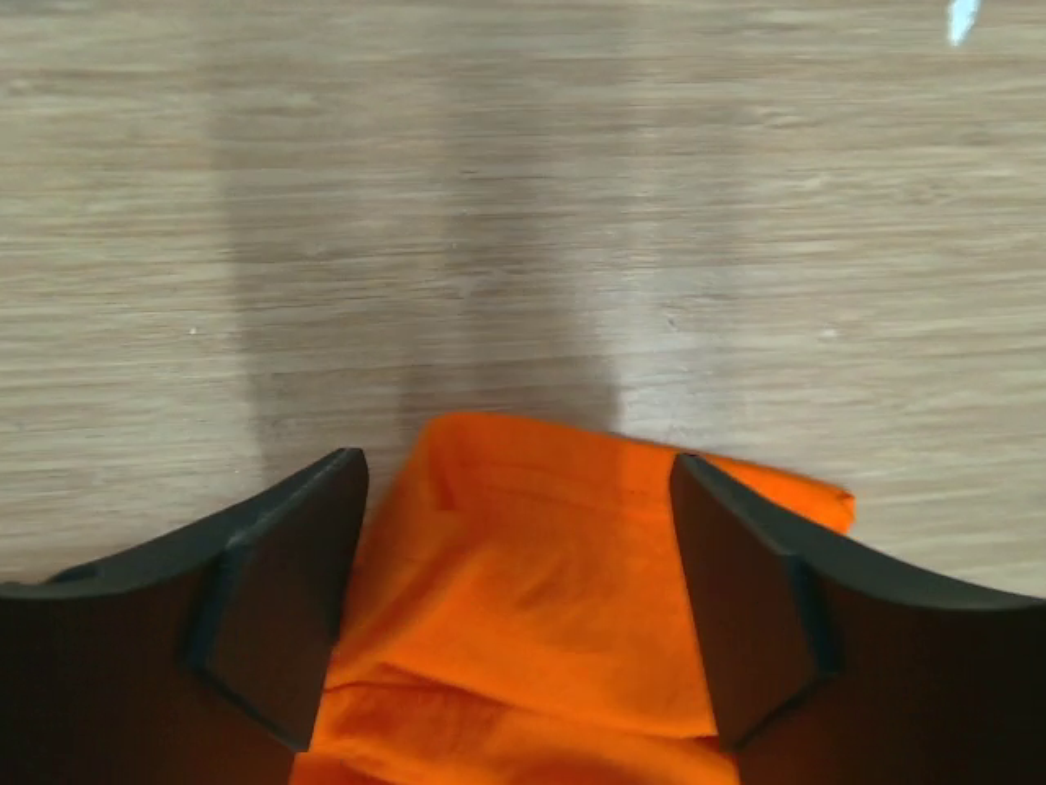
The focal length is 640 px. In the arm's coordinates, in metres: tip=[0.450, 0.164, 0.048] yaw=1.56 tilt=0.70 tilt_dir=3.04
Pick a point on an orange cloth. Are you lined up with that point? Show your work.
Orange cloth: pixel (538, 605)
Going straight down, the gripper lands at: (510, 453)
Offset right in the picture ≈ 0.007 m
Offset up in the picture ≈ -0.038 m
Picture right, in the arm's axes = (cos(yaw), sin(yaw)) = (cos(1.56), sin(1.56)) = (0.011, 1.000)
Picture up, in the arm's axes = (-sin(yaw), cos(yaw)) = (-1.000, 0.011)
Move = offset right × picture right + offset up × picture up = 0.007 × (0.011, 1.000) + (-0.038) × (-1.000, 0.011) = (0.038, 0.007) m
Target = tip + move = (0.450, 0.164) + (0.038, 0.007) = (0.488, 0.171) m
Length of the move = √(0.038² + 0.007²) = 0.039 m
Lined up (within 0.02 m)? 0.039 ≥ 0.02, so no
